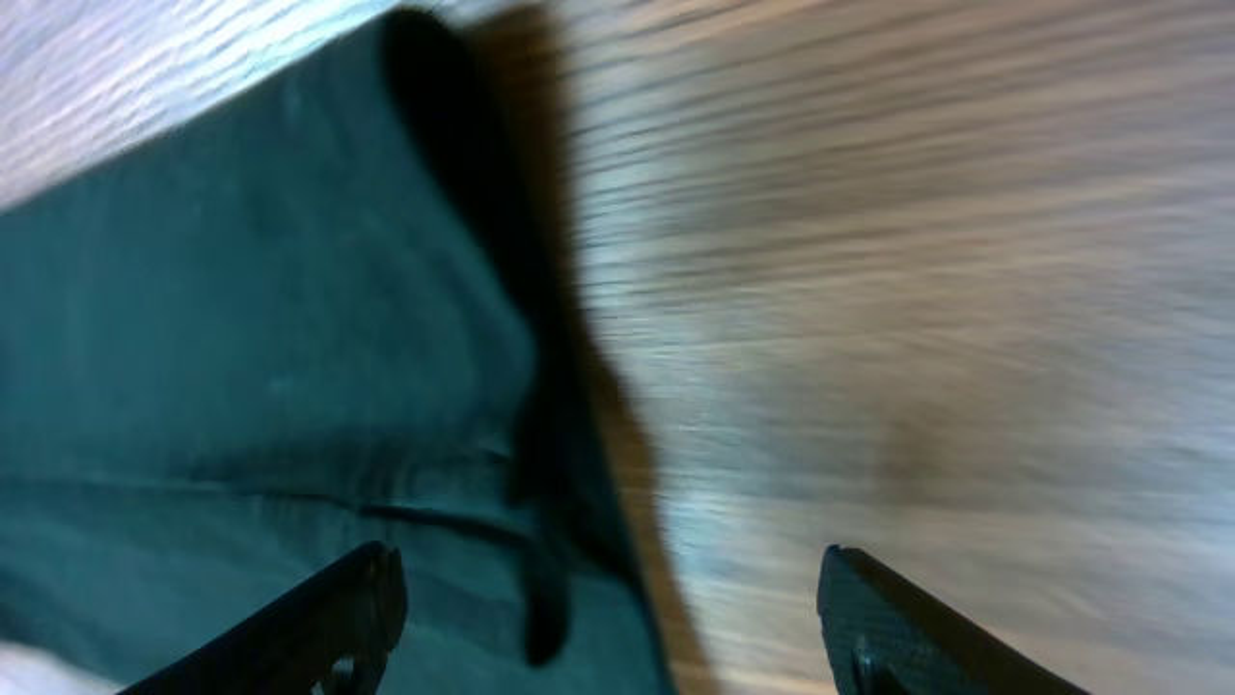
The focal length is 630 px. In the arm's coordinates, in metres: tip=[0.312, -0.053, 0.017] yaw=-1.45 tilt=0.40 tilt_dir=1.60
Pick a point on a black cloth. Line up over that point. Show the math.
Black cloth: pixel (294, 394)
Where the gripper would land: (673, 471)
Offset right in the image ≈ -0.099 m
Offset up in the image ≈ -0.003 m
Image right, in the arm's axes = (cos(yaw), sin(yaw)) = (cos(-1.45), sin(-1.45)) = (0.121, -0.993)
Image up, in the arm's axes = (-sin(yaw), cos(yaw)) = (0.993, 0.121)
Move = offset right * image right + offset up * image up = -0.099 * (0.121, -0.993) + (-0.003) * (0.993, 0.121) = (-0.015, 0.098) m
New position = tip + move = (0.312, -0.053) + (-0.015, 0.098) = (0.297, 0.045) m
Distance to move = sqrt((-0.015)^2 + 0.098^2) = 0.099 m
Lined up before moving (within 0.02 m)? 0.099 >= 0.02, so no
